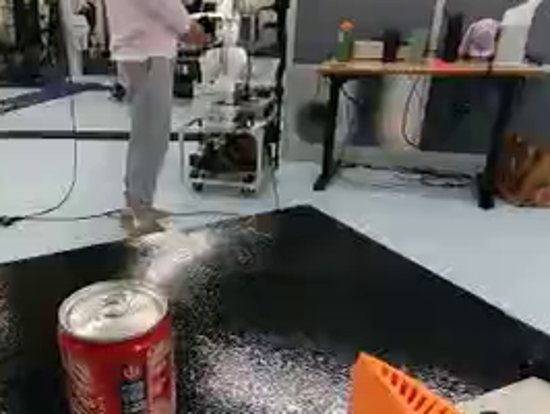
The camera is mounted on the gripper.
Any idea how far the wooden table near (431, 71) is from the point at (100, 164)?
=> About 224 centimeters, straight-line.
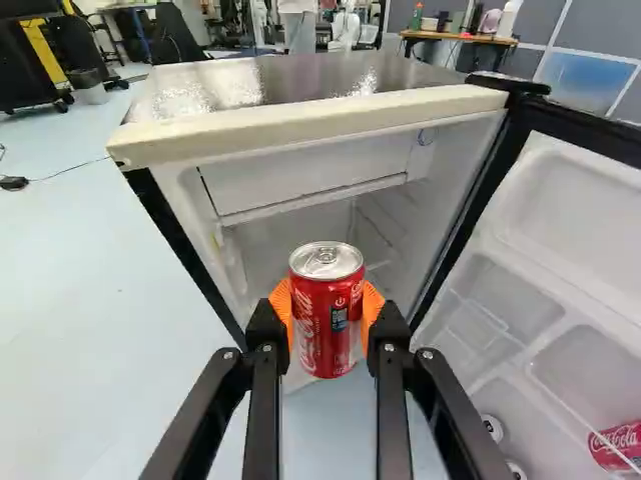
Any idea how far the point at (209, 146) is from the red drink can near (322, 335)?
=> About 19 centimeters, straight-line.
